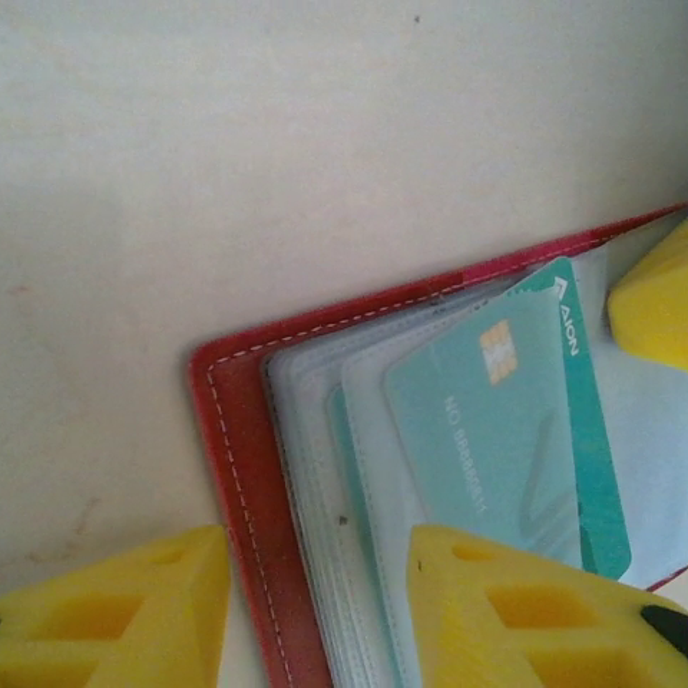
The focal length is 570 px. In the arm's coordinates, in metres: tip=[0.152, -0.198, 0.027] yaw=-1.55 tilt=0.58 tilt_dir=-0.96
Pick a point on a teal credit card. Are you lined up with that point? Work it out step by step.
Teal credit card: pixel (503, 430)
Spot straight below the gripper: (291, 528)
Gap right in the image ≈ 0.043 m
Gap up in the image ≈ 0.014 m
Image right, in the arm's axes = (cos(yaw), sin(yaw)) = (cos(-1.55), sin(-1.55)) = (0.021, -1.000)
Image up, in the arm's axes = (-sin(yaw), cos(yaw)) = (1.000, 0.021)
Move = gap right × image right + gap up × image up = 0.043 × (0.021, -1.000) + 0.014 × (1.000, 0.021) = (0.015, -0.043) m
New position = tip + move = (0.152, -0.198) + (0.015, -0.043) = (0.167, -0.241) m
Length of the move = √(0.015² + (-0.043)²) = 0.046 m
Lined up (within 0.02 m)? 0.046 ≥ 0.02, so no
